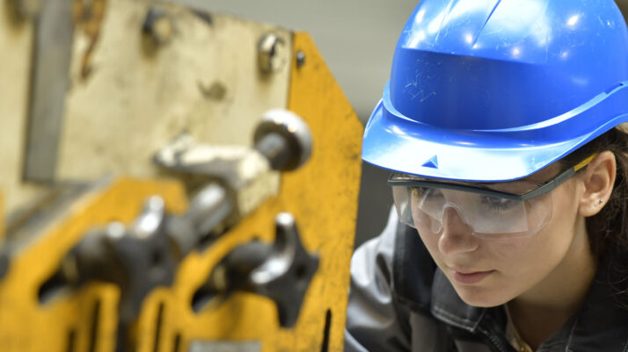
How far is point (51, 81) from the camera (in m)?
2.226
